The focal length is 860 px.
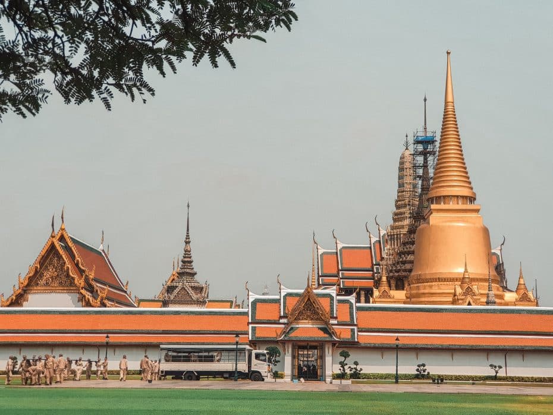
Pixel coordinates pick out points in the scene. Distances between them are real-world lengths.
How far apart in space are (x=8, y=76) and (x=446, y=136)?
5267 cm

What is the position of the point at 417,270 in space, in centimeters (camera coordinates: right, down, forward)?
(906, 404, 5569)

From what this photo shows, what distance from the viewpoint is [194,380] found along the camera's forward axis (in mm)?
34156

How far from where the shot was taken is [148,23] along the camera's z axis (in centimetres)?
525

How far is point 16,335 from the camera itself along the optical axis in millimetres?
42531

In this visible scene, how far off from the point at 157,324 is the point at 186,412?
26769 millimetres

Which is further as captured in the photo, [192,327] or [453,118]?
[453,118]

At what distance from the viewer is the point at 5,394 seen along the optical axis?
2255cm

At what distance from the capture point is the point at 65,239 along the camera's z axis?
4806cm

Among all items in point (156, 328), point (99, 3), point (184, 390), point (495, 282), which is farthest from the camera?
point (495, 282)

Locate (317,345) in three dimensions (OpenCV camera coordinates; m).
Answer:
(1.77, 5.97, 37.47)

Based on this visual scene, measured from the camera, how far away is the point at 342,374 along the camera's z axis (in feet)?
126

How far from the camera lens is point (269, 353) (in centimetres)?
3922

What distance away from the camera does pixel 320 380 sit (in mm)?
36500

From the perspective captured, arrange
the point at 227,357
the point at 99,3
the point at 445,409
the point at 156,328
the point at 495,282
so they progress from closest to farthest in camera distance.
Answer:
the point at 99,3 → the point at 445,409 → the point at 227,357 → the point at 156,328 → the point at 495,282

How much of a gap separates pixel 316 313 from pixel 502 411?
19.0 metres

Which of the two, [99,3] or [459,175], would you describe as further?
[459,175]

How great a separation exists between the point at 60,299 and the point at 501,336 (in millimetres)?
23401

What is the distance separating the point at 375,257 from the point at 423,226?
7182 millimetres

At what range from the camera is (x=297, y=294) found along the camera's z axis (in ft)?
135

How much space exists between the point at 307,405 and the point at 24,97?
51.7ft

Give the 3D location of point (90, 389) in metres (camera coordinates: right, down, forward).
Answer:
(-5.48, 5.36, 25.48)

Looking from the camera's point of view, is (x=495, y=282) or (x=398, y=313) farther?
(x=495, y=282)
